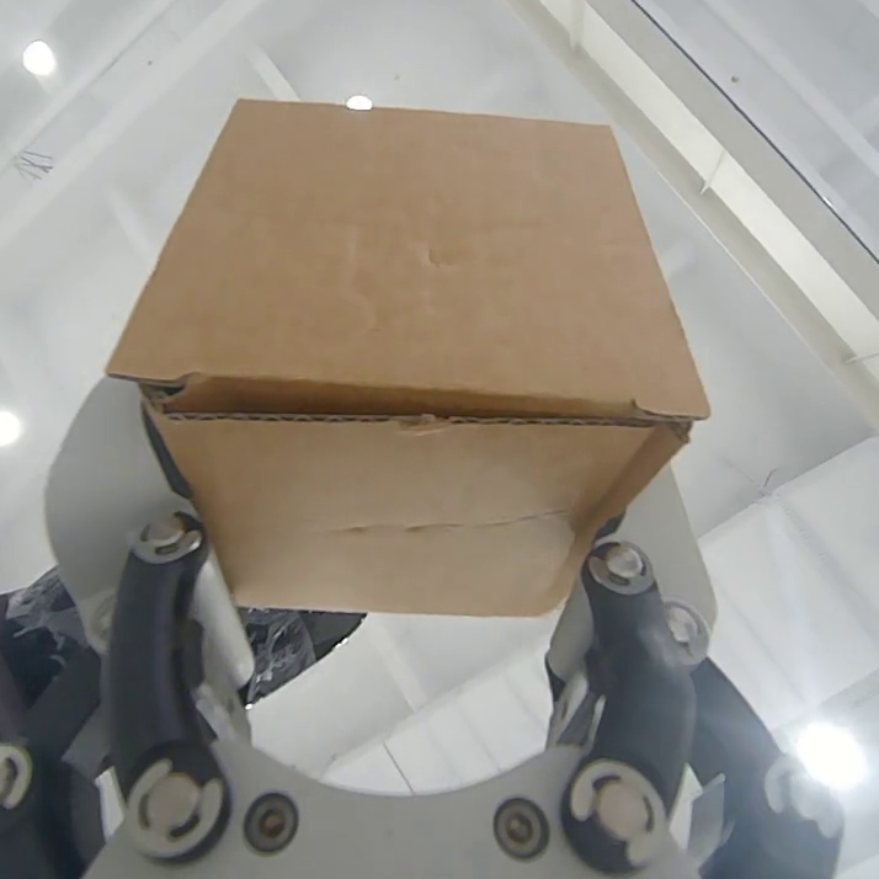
> 20cm of clearance, enough for the brown cardboard carton?
1) Yes 2) No
1
> depth from camera for the brown cardboard carton
1) 4.5cm 2) 2.4cm 3) 15.8cm 4) 8.4cm
4
